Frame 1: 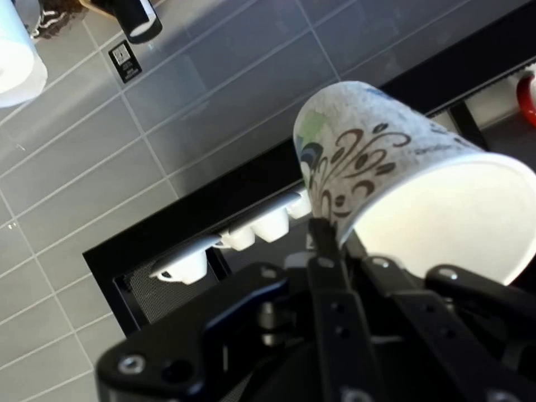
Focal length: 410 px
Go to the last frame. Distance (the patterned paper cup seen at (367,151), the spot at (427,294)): 69 millimetres
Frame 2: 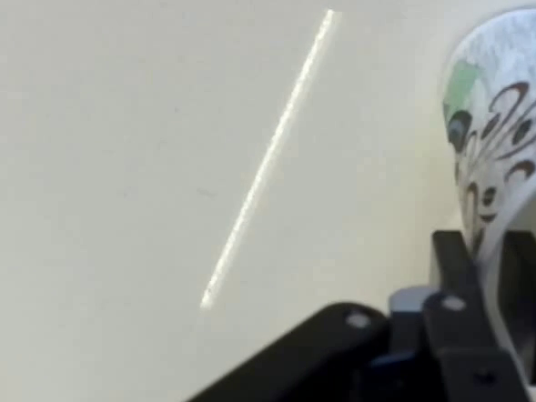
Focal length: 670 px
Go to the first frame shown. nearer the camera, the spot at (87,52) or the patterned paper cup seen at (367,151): the patterned paper cup seen at (367,151)
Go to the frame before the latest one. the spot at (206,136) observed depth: 739 millimetres
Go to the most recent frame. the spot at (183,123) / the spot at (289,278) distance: 83 millimetres
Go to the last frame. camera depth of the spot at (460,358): 99 millimetres
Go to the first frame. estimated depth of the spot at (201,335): 93 millimetres
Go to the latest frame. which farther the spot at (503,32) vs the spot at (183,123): the spot at (183,123)
